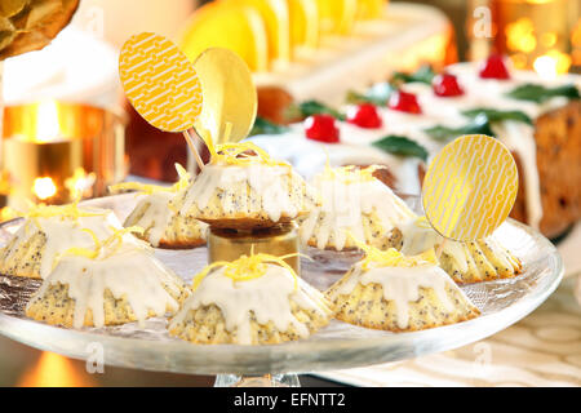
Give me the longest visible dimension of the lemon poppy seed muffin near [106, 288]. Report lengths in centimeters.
6.6
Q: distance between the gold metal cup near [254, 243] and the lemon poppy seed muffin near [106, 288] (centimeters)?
7.2
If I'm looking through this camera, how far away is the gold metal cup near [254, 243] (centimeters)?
70.2
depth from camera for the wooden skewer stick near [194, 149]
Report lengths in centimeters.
70.6
